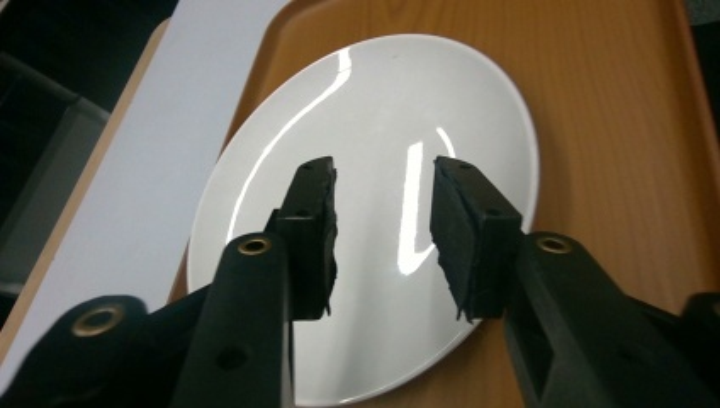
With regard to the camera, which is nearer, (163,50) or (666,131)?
(666,131)

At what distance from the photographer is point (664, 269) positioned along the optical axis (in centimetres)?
12.0

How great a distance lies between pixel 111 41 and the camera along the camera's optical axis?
1.646m

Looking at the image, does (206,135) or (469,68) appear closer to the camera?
(469,68)

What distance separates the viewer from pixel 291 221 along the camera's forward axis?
8.1 cm

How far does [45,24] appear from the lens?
4.809 feet

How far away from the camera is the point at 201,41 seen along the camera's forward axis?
0.422 meters

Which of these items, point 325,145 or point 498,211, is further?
point 325,145

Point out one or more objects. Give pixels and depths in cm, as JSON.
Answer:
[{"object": "glossy plate", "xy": [374, 128], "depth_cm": 21.4}]

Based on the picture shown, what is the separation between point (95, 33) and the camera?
1.599 meters

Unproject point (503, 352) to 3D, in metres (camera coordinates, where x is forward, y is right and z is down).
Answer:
(0.132, 0.052, 0.054)

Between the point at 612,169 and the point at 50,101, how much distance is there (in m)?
1.981

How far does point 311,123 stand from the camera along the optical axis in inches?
9.52

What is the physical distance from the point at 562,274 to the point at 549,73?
14.0cm

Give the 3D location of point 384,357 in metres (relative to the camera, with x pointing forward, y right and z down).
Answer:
(0.149, 0.011, 0.063)

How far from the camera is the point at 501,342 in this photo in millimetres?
134

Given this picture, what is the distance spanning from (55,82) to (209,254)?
5.874 ft

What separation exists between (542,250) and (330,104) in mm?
188
